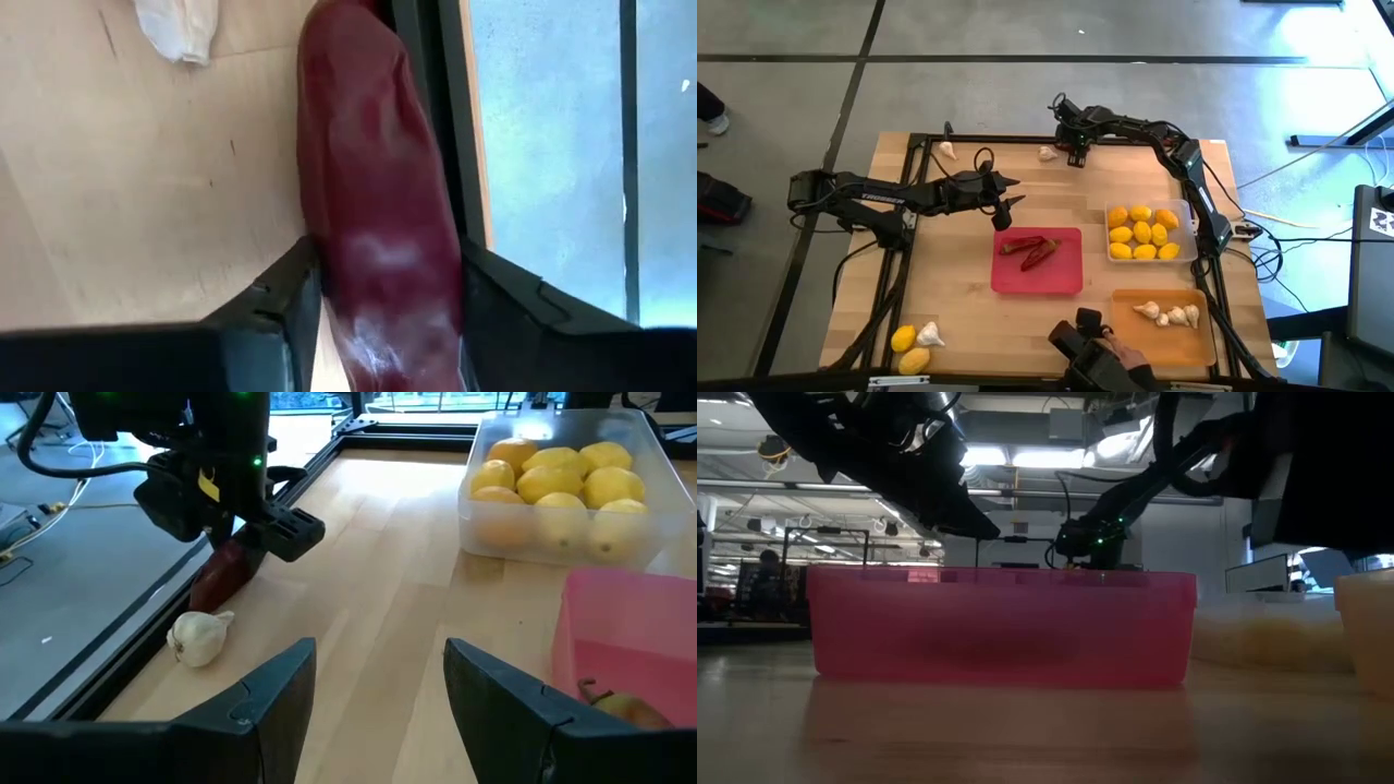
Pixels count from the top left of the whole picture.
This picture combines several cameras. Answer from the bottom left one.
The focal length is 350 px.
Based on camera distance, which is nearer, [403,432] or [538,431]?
[538,431]

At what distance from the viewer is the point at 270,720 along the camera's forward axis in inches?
2.50

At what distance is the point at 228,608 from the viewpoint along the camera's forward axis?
367 mm

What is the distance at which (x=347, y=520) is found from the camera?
460mm

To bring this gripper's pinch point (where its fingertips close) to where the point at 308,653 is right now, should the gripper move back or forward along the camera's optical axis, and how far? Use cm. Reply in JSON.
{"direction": "back", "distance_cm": 1.9}

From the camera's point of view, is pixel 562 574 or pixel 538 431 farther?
pixel 538 431

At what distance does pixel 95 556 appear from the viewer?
2.175m

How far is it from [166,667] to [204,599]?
7.3 centimetres

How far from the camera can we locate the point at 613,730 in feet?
0.180

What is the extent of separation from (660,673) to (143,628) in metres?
0.436

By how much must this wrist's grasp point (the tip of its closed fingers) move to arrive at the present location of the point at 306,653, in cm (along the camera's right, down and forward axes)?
(-2.2, -0.3, -2.0)

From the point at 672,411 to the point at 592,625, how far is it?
71.6 cm

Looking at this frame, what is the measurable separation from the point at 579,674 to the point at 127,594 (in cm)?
210.4

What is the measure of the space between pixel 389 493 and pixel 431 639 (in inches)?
10.27

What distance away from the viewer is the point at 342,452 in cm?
61.9

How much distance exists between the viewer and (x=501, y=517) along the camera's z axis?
0.337m

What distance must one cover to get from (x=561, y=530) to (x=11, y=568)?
3.002 metres

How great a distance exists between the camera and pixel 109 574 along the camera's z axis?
79.41 inches

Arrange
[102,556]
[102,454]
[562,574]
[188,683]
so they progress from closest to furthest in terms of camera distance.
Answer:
[188,683]
[562,574]
[102,556]
[102,454]

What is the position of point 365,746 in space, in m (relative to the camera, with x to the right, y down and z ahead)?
(0.010, 0.109, 0.247)

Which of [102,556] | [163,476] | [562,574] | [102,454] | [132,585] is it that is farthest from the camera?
[102,454]

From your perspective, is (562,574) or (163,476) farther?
(562,574)

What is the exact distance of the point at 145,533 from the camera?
2299mm

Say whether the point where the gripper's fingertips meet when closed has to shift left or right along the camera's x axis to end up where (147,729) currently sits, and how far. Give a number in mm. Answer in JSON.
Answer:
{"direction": "left", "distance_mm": 30}

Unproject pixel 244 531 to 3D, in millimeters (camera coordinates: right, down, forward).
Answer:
(-108, -60, 356)

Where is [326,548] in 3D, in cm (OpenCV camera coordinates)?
(-3.0, -5.2, 42.2)

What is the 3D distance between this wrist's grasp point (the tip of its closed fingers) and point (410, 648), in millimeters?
199
